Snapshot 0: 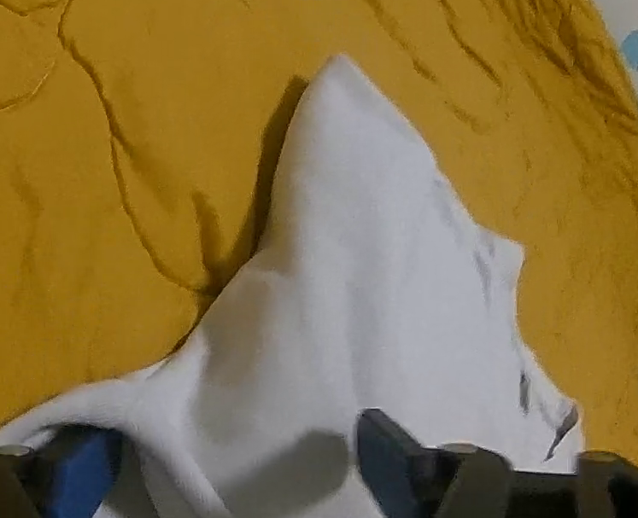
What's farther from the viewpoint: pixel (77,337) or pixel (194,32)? pixel (194,32)
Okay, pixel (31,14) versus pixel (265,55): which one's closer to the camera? pixel (31,14)
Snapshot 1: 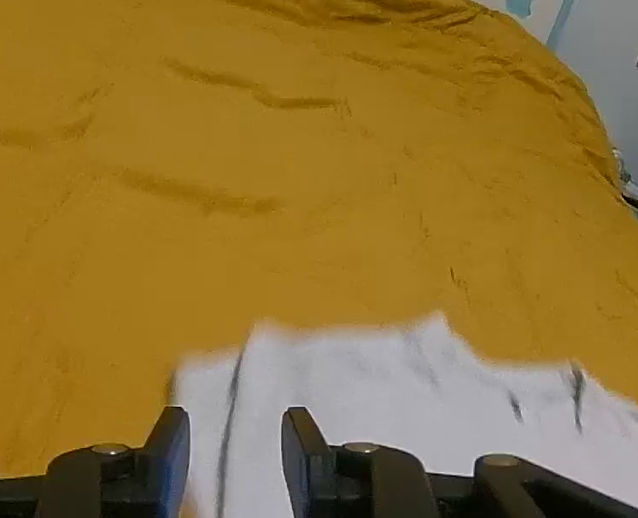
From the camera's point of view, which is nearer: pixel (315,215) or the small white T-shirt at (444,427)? small white T-shirt at (444,427)
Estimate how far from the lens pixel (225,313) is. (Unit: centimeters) 39.5
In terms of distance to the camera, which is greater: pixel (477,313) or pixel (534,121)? pixel (534,121)
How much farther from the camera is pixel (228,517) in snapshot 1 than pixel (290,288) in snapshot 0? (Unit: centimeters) 7.4
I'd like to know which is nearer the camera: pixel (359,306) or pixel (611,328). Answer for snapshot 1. pixel (359,306)
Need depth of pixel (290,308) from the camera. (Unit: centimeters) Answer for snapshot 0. 19.0
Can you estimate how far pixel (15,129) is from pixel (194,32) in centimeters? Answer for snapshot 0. 10.8
